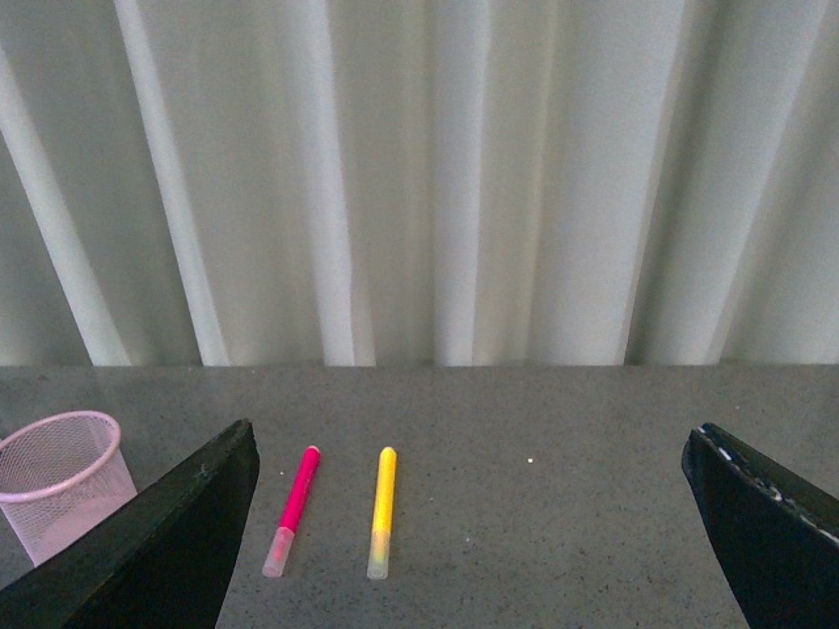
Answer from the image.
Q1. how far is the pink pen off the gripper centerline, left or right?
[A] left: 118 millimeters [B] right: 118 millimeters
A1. A

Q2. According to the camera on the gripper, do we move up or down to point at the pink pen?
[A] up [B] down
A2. B

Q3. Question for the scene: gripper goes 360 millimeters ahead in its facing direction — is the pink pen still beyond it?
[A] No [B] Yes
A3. A

